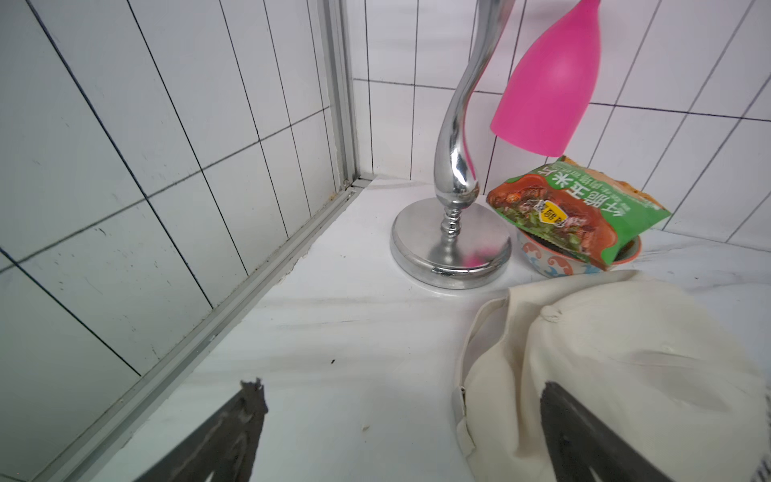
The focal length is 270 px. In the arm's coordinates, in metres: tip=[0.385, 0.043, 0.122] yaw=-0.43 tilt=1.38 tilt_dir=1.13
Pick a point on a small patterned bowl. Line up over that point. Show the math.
Small patterned bowl: at (546, 263)
Where the gripper would land: below the picture
Gap right in the picture ~ 0.150 m
Gap up in the picture ~ 0.149 m
Picture right, in the arm's axes = (cos(yaw), sin(yaw)) = (cos(-0.43), sin(-0.43)) = (0.909, -0.417)
Picture up, in the arm's axes = (-sin(yaw), cos(yaw)) = (0.417, 0.909)
Move = gap right * picture right + gap up * picture up = 0.150 * (0.909, -0.417) + 0.149 * (0.417, 0.909) = (0.198, 0.073) m
Goal = tip + move = (0.385, 0.043) + (0.198, 0.073) = (0.583, 0.116) m
Distance to move = sqrt(0.198**2 + 0.073**2) = 0.211 m
Lined up to begin with (within 0.02 m)? 0.211 >= 0.02, so no
